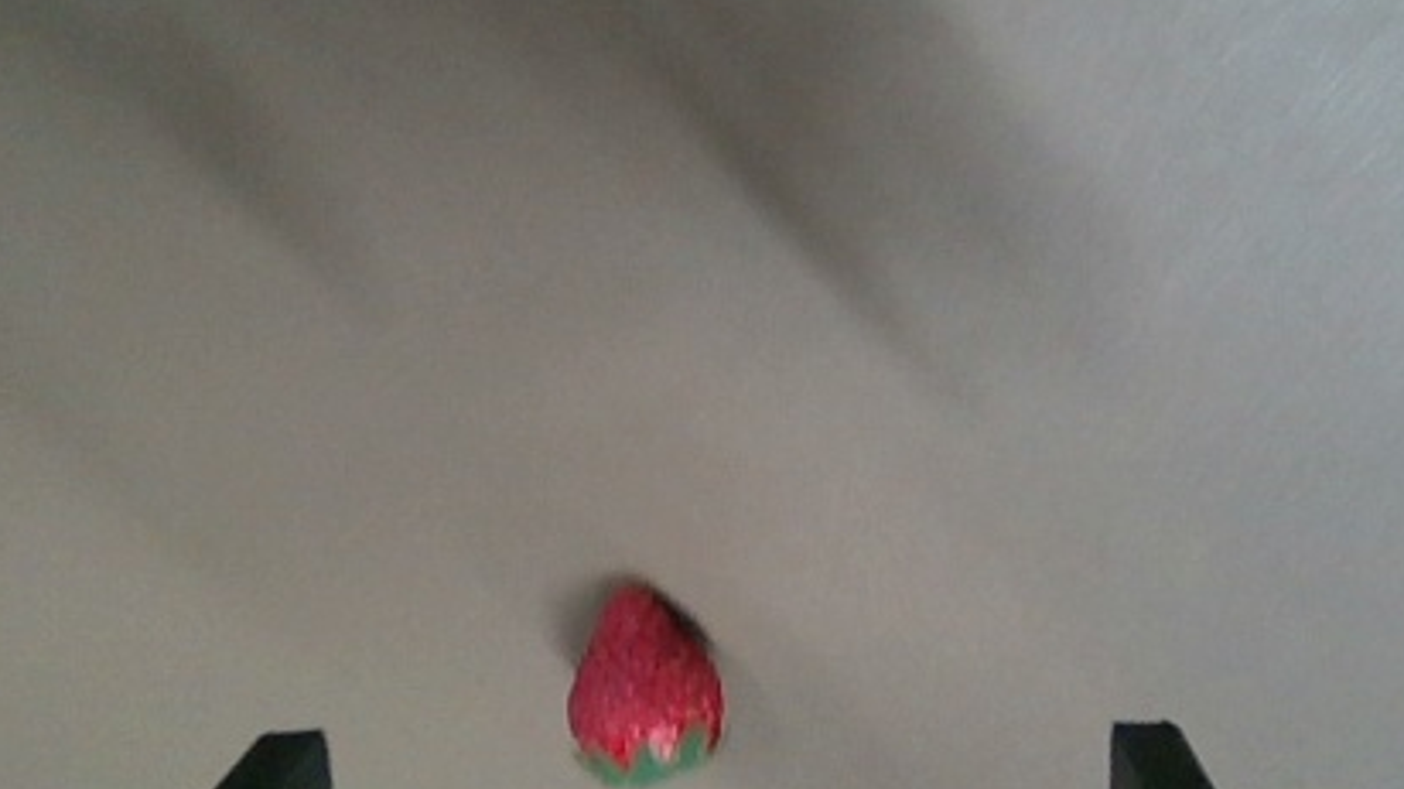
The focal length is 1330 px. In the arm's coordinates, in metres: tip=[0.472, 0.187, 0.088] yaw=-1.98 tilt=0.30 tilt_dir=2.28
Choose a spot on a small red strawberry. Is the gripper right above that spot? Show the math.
Small red strawberry: at (647, 705)
Going straight down, the gripper lands at: (813, 407)
Gap right in the image ≈ -0.029 m
Gap up in the image ≈ -0.054 m
Image right, in the arm's axes = (cos(yaw), sin(yaw)) = (cos(-1.98), sin(-1.98)) = (-0.398, -0.917)
Image up, in the arm's axes = (-sin(yaw), cos(yaw)) = (0.917, -0.398)
Move = gap right * image right + gap up * image up = -0.029 * (-0.398, -0.917) + (-0.054) * (0.917, -0.398) = (-0.038, 0.048) m
New position = tip + move = (0.472, 0.187) + (-0.038, 0.048) = (0.434, 0.235) m
Distance to move = sqrt((-0.038)^2 + 0.048^2) = 0.061 m
Lined up (within 0.02 m)? 0.061 >= 0.02, so no
